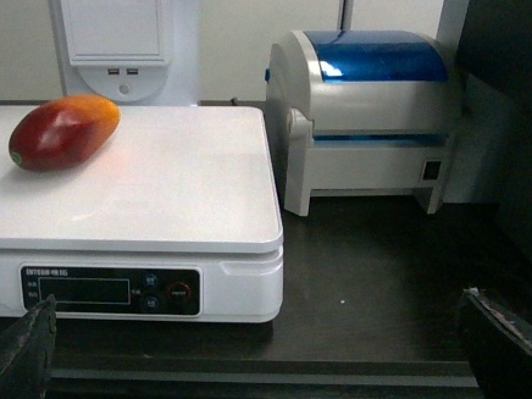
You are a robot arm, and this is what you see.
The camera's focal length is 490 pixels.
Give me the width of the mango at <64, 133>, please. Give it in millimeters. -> 60 mm.
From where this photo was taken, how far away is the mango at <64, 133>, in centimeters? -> 41.7 cm.
